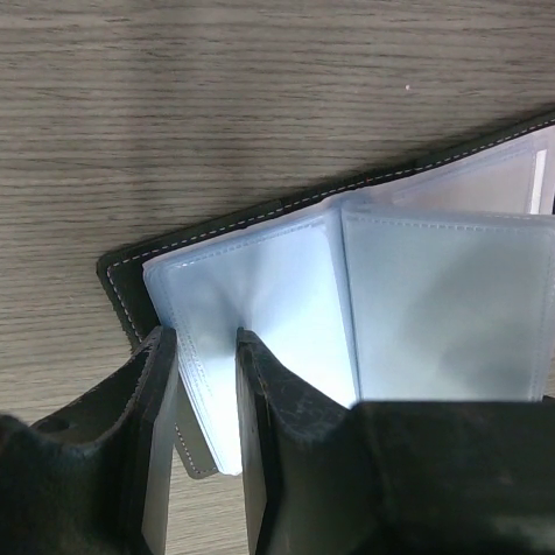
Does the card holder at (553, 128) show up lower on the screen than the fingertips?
no
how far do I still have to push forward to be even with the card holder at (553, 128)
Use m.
about 0.046 m
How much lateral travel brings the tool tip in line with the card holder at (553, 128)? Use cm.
right: 11.0 cm
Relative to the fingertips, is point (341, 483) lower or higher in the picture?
lower
